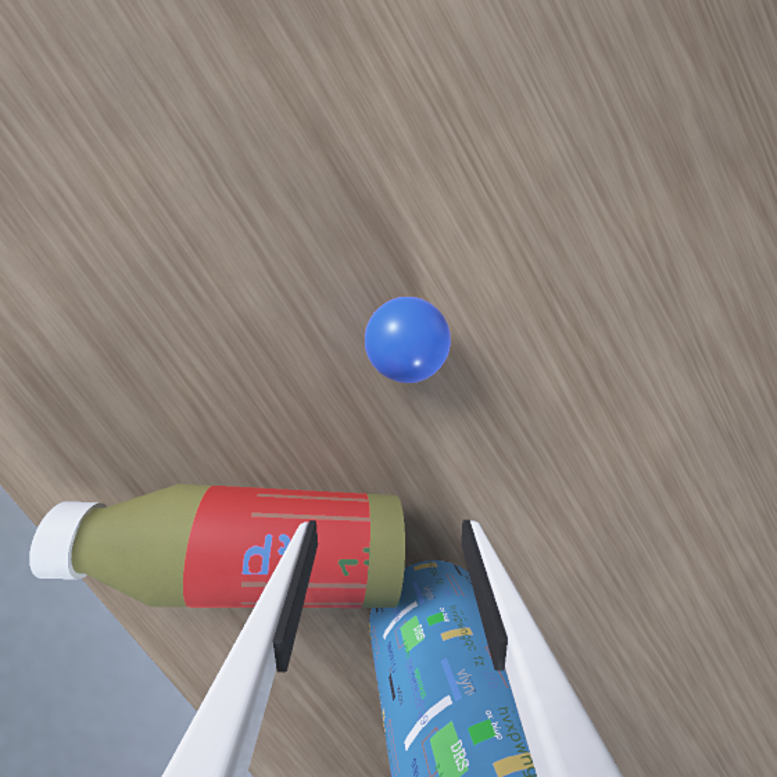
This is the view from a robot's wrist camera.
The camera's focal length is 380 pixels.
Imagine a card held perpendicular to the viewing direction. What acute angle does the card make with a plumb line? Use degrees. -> 80
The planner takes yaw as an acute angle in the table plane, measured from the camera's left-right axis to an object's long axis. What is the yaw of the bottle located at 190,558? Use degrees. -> 6
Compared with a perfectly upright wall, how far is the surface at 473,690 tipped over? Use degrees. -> 0
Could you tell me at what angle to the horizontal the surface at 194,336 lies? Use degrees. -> 0
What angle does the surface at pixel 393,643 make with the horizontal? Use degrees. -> 90
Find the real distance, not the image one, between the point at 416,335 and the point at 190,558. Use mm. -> 124
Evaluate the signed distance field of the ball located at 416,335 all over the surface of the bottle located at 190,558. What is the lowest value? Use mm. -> 55
